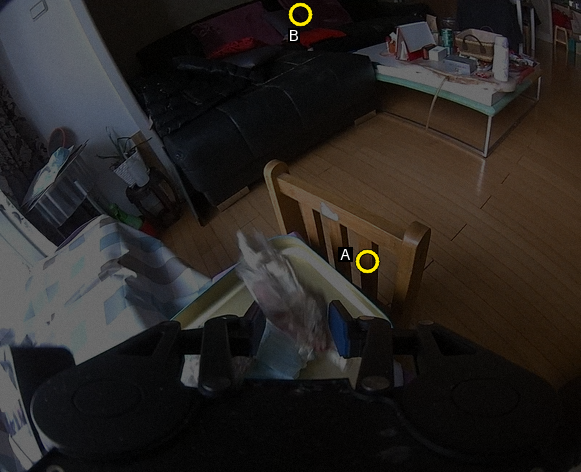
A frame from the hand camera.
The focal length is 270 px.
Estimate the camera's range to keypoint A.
293 mm.
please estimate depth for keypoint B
1694 mm.
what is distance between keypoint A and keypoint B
2364 mm.
